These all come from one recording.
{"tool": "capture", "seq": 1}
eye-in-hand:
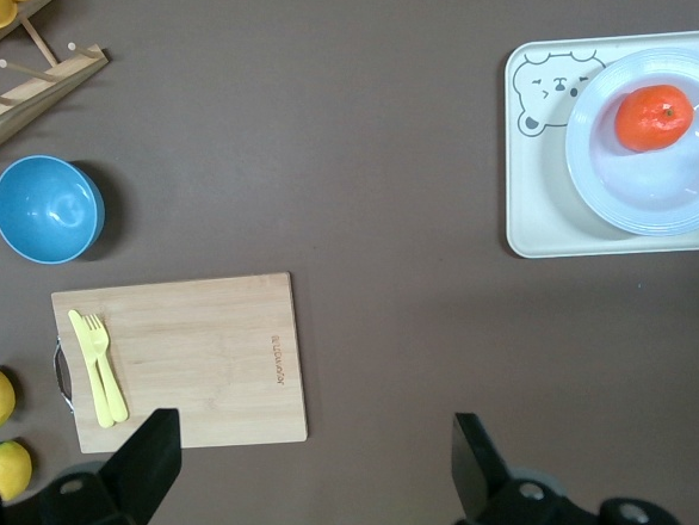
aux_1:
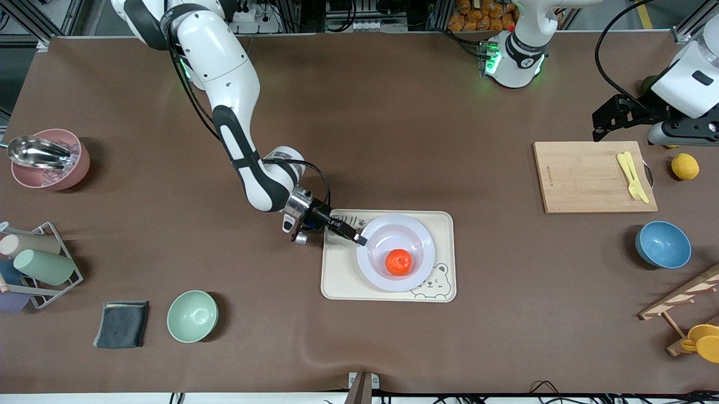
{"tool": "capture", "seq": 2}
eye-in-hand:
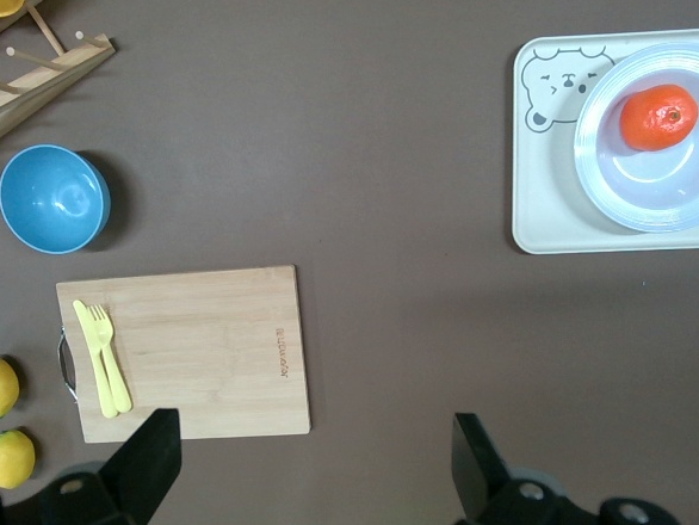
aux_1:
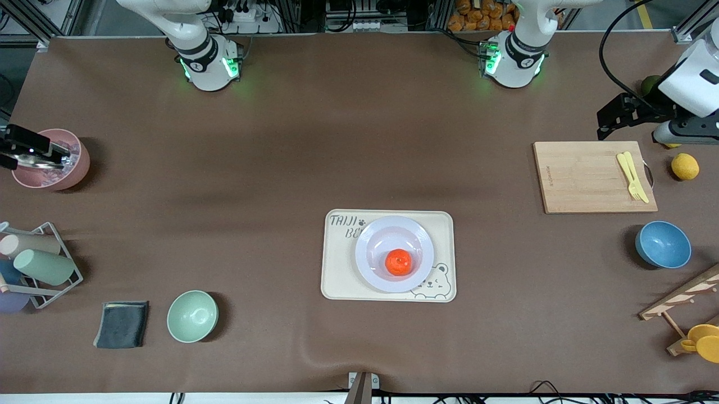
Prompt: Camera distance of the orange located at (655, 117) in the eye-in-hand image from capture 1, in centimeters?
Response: About 52.1 cm from the camera.

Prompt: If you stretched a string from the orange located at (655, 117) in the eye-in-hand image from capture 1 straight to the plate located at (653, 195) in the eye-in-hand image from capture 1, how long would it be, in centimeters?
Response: That's roughly 11.2 cm.

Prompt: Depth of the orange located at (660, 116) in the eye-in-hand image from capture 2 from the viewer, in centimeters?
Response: Depth: 52.4 cm.

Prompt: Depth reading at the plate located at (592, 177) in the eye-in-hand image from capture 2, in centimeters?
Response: That's 58.8 cm.

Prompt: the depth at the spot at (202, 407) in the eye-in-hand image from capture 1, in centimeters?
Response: About 64.2 cm.

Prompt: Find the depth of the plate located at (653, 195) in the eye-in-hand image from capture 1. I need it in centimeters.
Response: About 59.0 cm.

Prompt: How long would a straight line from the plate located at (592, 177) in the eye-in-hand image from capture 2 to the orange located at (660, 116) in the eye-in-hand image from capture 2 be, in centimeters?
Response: roughly 9.7 cm

